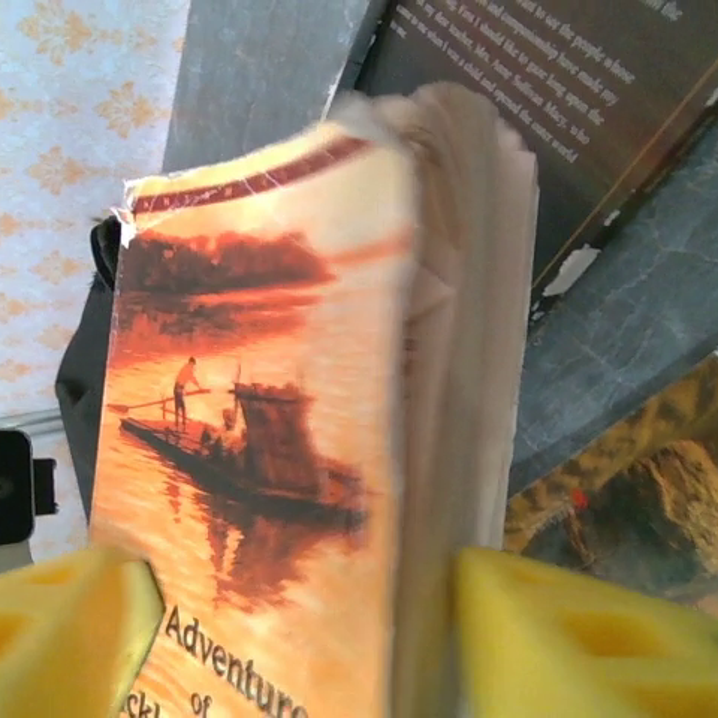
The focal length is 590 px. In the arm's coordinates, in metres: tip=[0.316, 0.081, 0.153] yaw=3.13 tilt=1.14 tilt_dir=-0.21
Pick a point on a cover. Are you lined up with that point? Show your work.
Cover: pixel (253, 434)
Where the gripper would land, going straight down: (327, 563)
Error right in the image ≈ -0.026 m
Error up in the image ≈ 0.013 m
Image right, in the arm's axes = (cos(yaw), sin(yaw)) = (cos(3.13), sin(3.13)) = (-1.000, 0.012)
Image up, in the arm's axes = (-sin(yaw), cos(yaw)) = (-0.012, -1.000)
Move = error right * image right + error up * image up = -0.026 * (-1.000, 0.012) + 0.013 * (-0.012, -1.000) = (0.026, -0.013) m
New position = tip + move = (0.316, 0.081) + (0.026, -0.013) = (0.342, 0.068) m
Length of the move = sqrt(0.026^2 + (-0.013)^2) = 0.029 m
Lined up (within 0.02 m)? 0.029 >= 0.02, so no
